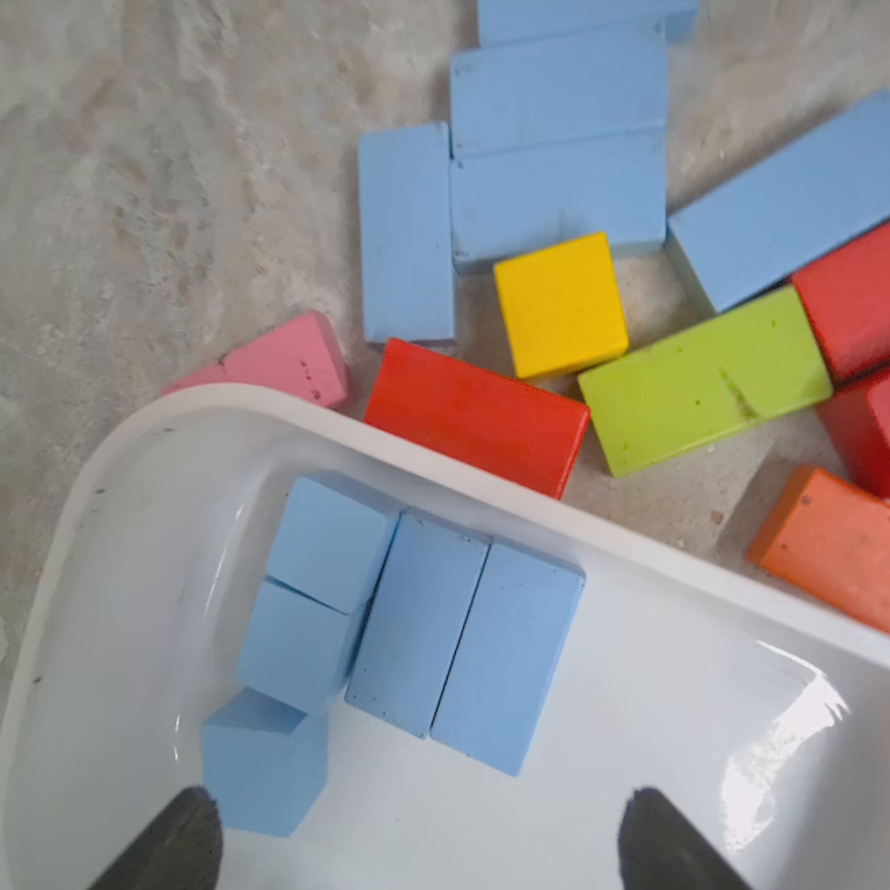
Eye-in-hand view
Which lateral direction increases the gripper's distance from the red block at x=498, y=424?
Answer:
left
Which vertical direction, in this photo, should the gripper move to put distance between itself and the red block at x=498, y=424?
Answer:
down
